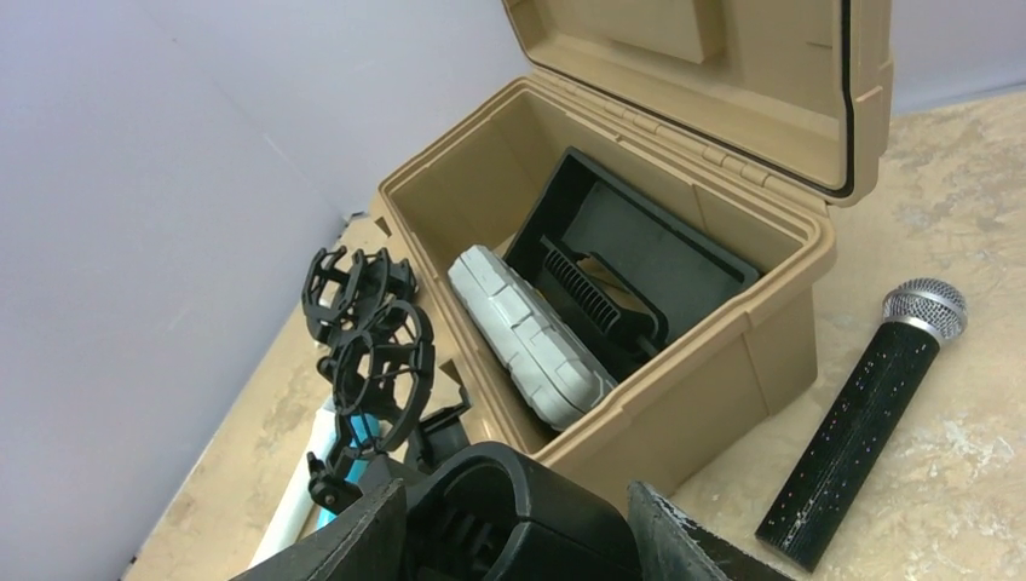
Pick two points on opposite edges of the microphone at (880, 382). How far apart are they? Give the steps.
True size ≈ 20.8 cm
Endpoints: (775, 551), (944, 282)
Size in the image = √((944 - 775)² + (551 - 282)²) = 318 px
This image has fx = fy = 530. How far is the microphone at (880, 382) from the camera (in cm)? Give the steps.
Distance = focal length · true size / size in the image = 530 · 20.8 / 318 = 34.7 cm
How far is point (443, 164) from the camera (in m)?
0.562
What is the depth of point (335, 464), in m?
0.328
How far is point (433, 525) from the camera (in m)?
0.112
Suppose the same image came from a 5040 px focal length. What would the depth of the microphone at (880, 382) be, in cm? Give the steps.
Distance = focal length · true size / size in the image = 5040 · 20.8 / 318 = 329.7 cm
